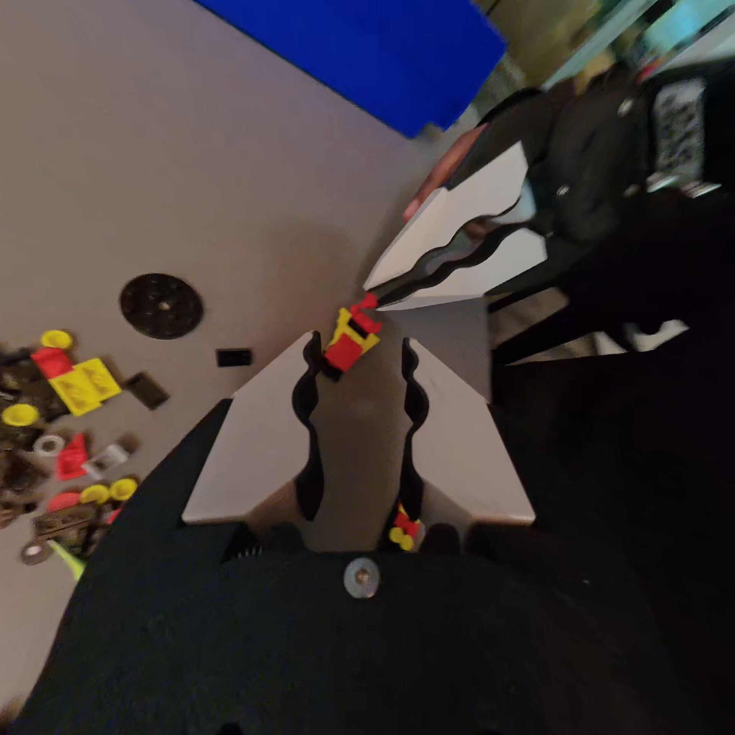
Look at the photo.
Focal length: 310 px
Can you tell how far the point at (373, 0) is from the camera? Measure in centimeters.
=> 20.5
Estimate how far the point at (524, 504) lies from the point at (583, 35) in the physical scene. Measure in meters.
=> 4.996
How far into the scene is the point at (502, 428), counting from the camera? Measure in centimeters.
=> 8.4
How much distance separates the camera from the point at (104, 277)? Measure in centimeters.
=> 13.5
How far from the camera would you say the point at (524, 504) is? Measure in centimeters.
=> 6.5
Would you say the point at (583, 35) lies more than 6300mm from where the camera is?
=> no
